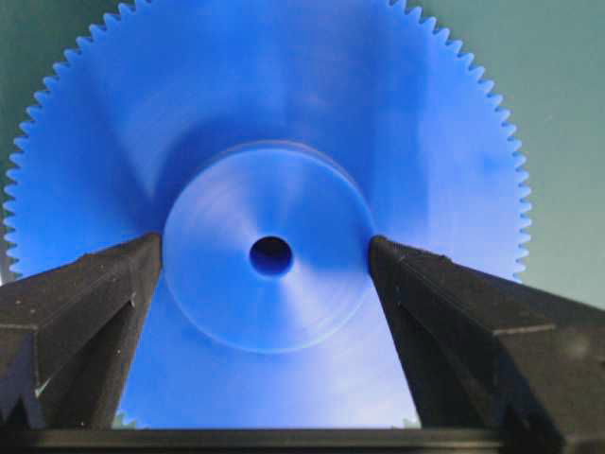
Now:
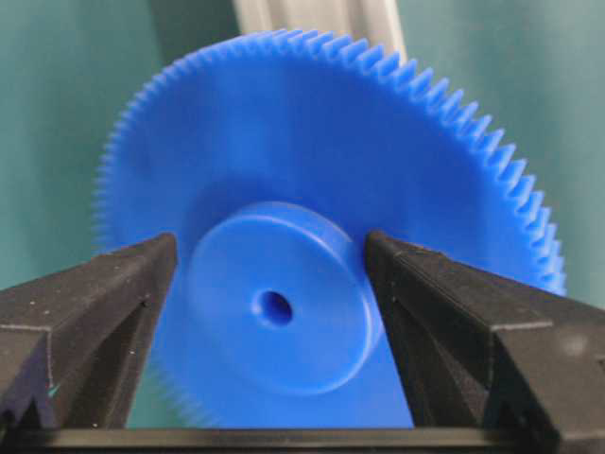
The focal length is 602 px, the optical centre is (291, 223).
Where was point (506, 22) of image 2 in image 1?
out of view
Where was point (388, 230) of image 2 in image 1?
moved
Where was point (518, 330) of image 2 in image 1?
on the gripper
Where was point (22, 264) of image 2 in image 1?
out of view
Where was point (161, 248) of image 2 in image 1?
on the gripper
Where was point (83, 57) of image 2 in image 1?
out of view
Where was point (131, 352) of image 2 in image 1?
on the gripper
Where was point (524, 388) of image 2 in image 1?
on the gripper
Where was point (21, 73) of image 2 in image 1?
out of view
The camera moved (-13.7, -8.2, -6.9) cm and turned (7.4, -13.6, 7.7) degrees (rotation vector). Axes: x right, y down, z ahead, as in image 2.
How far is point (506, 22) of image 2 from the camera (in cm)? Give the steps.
In image 1: out of view, so can't triangulate
Depth by eye ≈ 24.7 cm
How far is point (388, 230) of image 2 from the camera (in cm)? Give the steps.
In image 1: it moved, so can't triangulate
Depth by eye ≈ 17.0 cm
